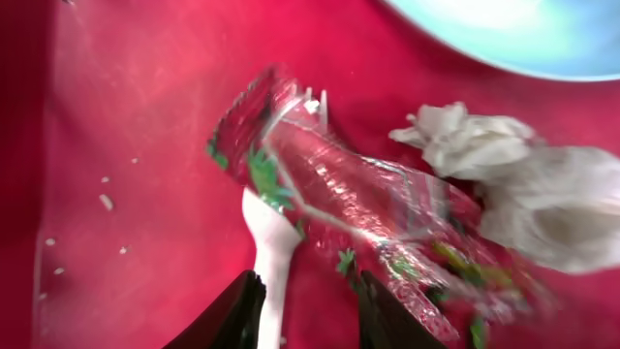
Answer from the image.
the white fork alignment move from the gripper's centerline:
Left 1.2 centimeters, up 0.4 centimeters.
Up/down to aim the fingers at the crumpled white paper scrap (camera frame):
Up.
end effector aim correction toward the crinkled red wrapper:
Right 1.6 centimeters, up 2.3 centimeters.
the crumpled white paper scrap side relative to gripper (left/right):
Right.
